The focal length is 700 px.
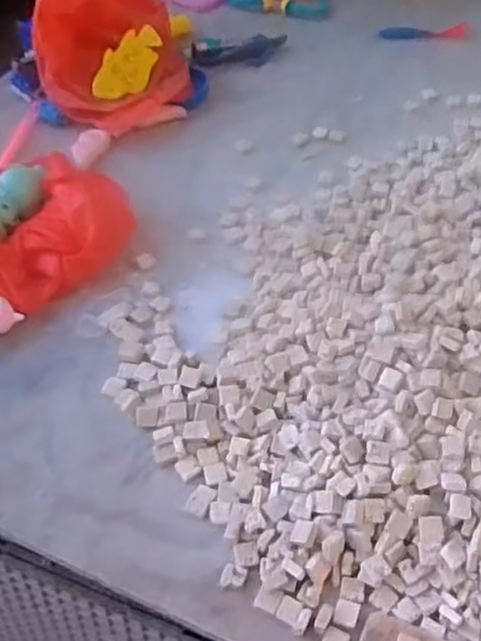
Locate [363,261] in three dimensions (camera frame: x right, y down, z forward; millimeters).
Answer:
(115, -55, 647)

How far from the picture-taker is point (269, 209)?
72.3cm

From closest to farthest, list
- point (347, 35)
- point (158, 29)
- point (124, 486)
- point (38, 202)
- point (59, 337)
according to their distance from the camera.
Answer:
point (124, 486) → point (59, 337) → point (38, 202) → point (158, 29) → point (347, 35)

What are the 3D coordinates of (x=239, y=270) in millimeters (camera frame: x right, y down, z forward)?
(0, -48, 669)

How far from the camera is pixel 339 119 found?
0.82m

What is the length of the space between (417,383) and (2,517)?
0.32 m

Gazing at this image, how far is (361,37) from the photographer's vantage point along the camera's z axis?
3.072 ft

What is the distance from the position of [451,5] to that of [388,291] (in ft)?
1.94

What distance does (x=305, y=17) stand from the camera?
0.97 m

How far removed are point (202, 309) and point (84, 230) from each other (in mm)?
130

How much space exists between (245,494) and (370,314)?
0.591ft

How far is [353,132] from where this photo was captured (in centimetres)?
80.6

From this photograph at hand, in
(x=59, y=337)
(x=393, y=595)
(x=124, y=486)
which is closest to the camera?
(x=393, y=595)

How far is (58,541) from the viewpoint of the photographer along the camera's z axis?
517 mm

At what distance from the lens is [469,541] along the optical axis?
1.500ft

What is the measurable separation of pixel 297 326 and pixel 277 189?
211 millimetres

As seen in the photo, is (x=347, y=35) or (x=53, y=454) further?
(x=347, y=35)

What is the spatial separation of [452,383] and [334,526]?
14.7 centimetres

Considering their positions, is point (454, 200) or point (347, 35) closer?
point (454, 200)

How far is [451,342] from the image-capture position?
0.55 m

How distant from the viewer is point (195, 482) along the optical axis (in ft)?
1.75

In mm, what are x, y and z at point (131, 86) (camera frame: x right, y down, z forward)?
(-123, -269, 827)
